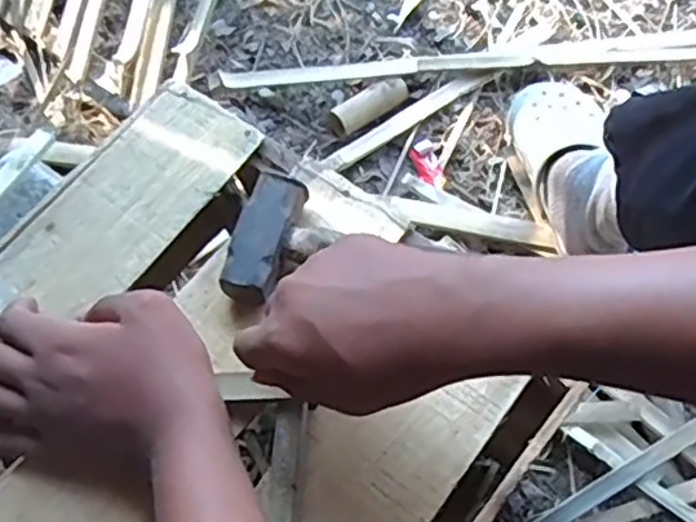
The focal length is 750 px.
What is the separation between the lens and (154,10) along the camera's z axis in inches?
32.40

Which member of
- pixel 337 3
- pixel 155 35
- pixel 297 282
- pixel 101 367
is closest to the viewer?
pixel 297 282

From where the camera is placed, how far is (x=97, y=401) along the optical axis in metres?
0.416

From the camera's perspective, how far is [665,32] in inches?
38.38

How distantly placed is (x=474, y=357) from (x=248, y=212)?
0.658ft

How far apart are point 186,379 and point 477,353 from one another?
173 mm

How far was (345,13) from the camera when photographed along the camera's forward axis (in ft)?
3.292

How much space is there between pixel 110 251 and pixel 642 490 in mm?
549

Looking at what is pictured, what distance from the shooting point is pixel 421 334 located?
1.104 feet

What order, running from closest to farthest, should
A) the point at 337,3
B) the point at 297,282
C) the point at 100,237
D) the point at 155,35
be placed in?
the point at 297,282, the point at 100,237, the point at 155,35, the point at 337,3

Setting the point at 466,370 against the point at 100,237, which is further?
the point at 100,237

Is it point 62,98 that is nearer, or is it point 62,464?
point 62,464

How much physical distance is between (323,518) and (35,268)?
0.255 m

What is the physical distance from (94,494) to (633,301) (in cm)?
31.8

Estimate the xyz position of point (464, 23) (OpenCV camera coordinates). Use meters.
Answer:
(0.155, -0.317, 0.994)

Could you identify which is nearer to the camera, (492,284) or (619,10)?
(492,284)

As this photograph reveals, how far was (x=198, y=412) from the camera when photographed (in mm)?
402

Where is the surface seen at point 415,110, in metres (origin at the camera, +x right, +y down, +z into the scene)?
(0.085, -0.190, 0.940)

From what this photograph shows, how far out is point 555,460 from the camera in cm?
77.7

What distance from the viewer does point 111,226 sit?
0.512m

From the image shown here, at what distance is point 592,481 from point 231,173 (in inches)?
19.03

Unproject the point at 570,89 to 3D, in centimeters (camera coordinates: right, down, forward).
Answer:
(26.3, -20.3, 88.0)

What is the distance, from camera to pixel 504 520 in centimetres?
74.8
